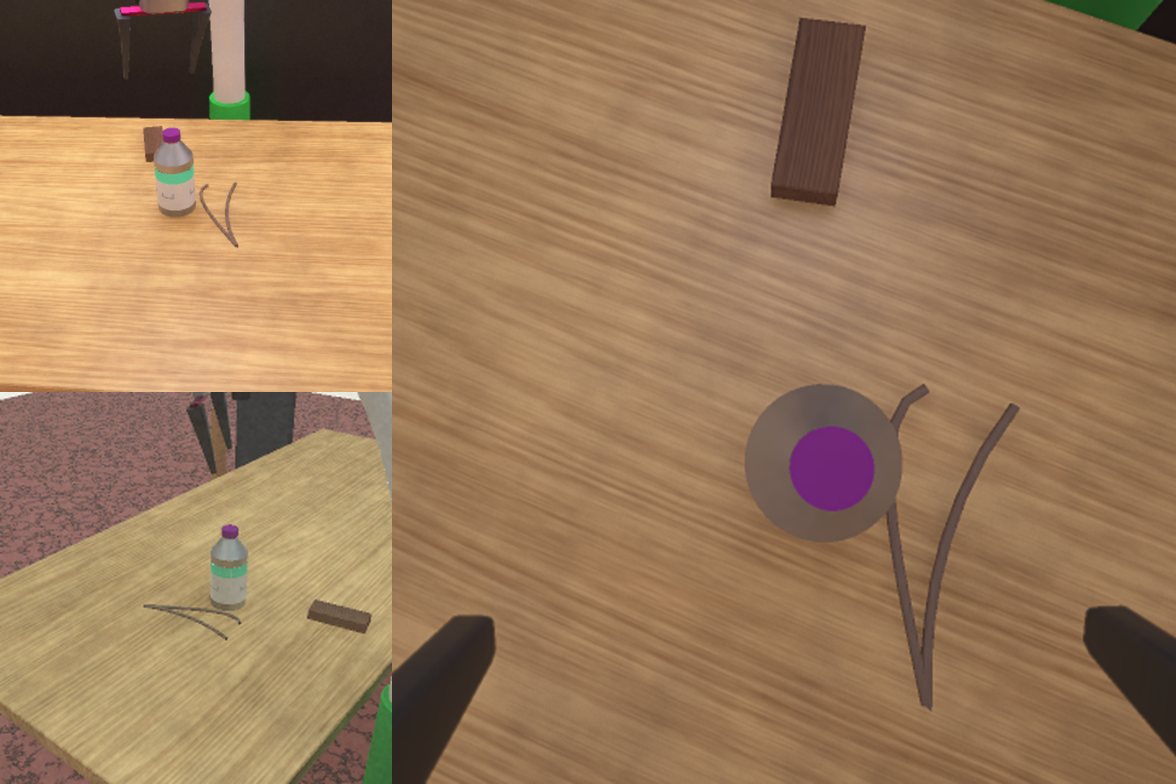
does the block near (817, 111) sit further than 200 mm away from the lens
(yes/no)
=> yes
Camera distance of the bottle near (823, 463), in millimetres?
=> 221 mm
How far is the block near (817, 111) to the bottle near (823, 463), in millimetres?
=> 241 mm
Guess how far the surface at (1138, 478) is from the lens. I need it in millimetres.
=> 375 mm
How far apart are the surface at (465, 188) and the surface at (1138, 478) in real space, point to point, in millimetres?
=> 449 mm
Tell me the distance from the viewpoint to the surface at (774, 634). I need it in millimetres.
=> 367 mm
